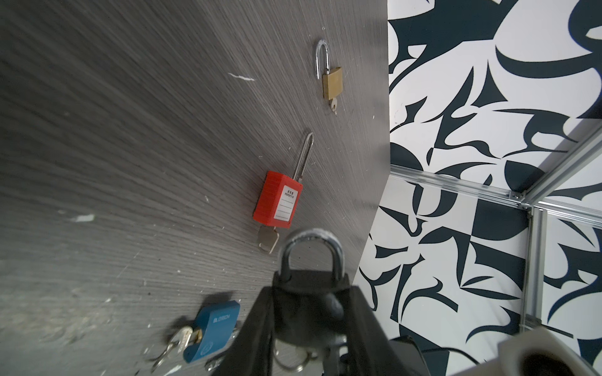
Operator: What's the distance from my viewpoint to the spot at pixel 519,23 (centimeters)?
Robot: Approximately 35.6 centimeters.
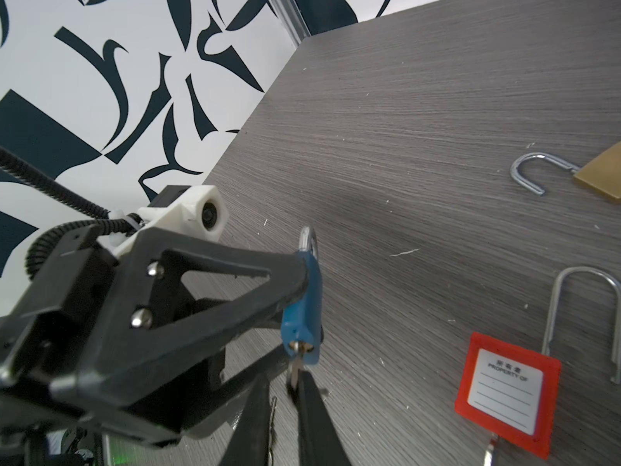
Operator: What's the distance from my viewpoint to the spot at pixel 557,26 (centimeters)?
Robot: Approximately 27.2 centimeters.
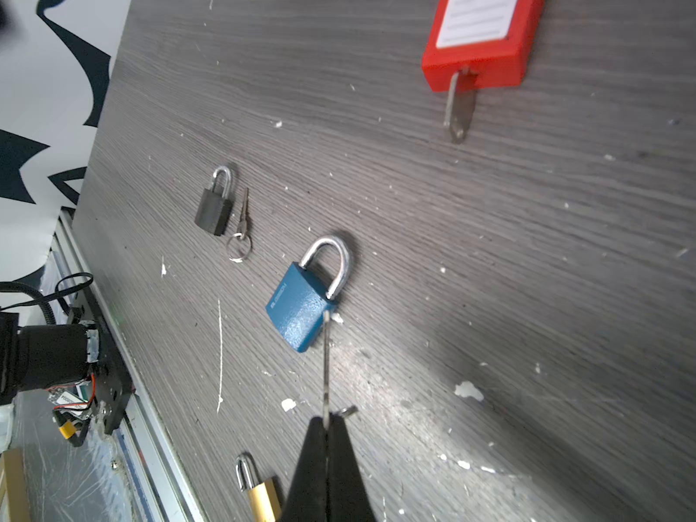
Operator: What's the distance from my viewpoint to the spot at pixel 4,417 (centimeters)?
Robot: Approximately 49.6 centimeters.
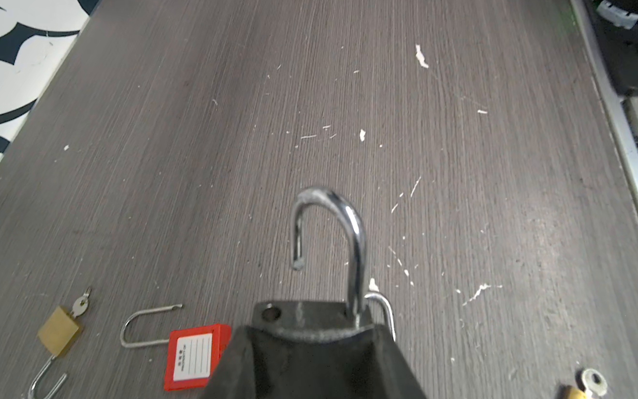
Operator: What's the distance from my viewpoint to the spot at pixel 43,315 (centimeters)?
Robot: Approximately 32.9 centimeters.
